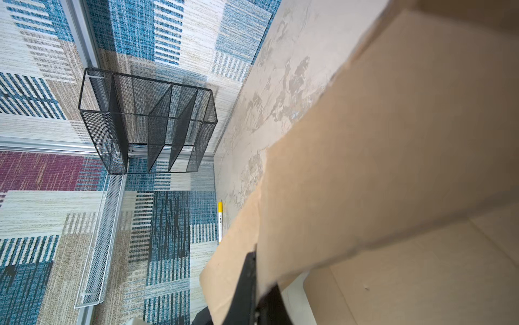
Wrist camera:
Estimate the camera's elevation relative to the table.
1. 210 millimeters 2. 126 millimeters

1.

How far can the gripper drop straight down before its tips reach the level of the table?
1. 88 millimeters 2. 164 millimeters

2.

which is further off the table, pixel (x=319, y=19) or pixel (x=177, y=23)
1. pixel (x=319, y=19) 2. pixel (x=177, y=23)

2.

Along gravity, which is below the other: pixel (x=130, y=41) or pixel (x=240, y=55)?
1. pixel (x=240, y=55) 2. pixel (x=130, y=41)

1.

